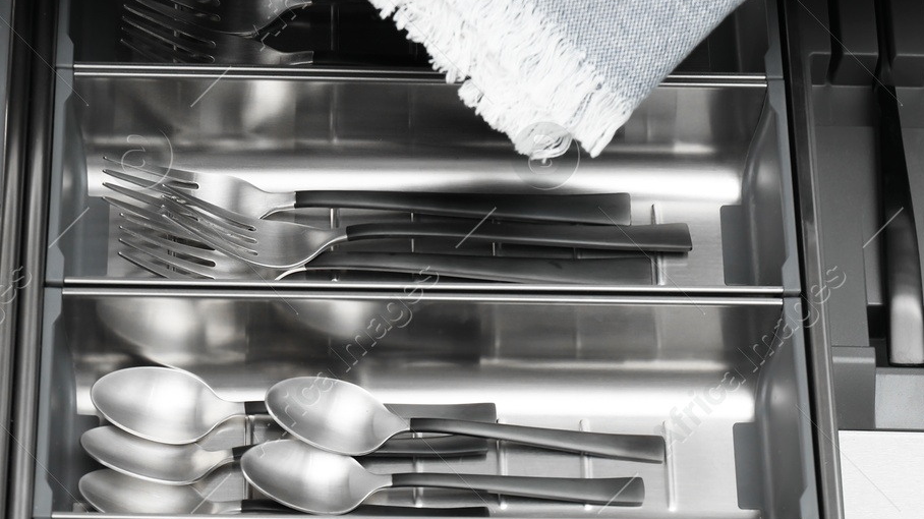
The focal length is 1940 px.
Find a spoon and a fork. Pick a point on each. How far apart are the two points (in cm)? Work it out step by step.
Spoon: pixel (358, 484), depth ≈ 65.7 cm
Fork: pixel (320, 239), depth ≈ 69.0 cm
Difference across the image ≈ 8.7 cm
Depth difference = 69.0 − 65.7 = 3.3 cm
Total distance = √(difference across the image² + depth difference²) = √(8.7² + 3.3²) = 9.3 cm
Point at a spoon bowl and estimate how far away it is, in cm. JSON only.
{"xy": [162, 495], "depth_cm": 65.9}
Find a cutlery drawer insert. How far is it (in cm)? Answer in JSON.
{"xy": [471, 365], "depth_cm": 69.0}
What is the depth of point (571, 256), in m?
0.687
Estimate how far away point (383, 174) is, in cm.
71.8
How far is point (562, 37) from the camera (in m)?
0.565
